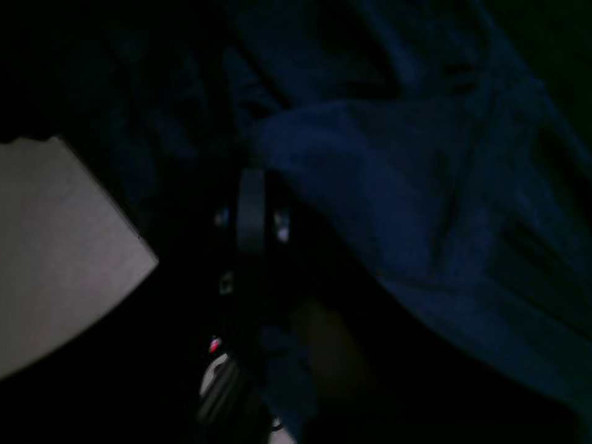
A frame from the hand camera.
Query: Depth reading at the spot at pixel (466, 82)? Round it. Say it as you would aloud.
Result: Sixteen centimetres
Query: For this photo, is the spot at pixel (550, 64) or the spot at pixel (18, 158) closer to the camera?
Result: The spot at pixel (550, 64)
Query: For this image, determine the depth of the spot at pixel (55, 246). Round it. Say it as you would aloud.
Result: One hundred seven centimetres
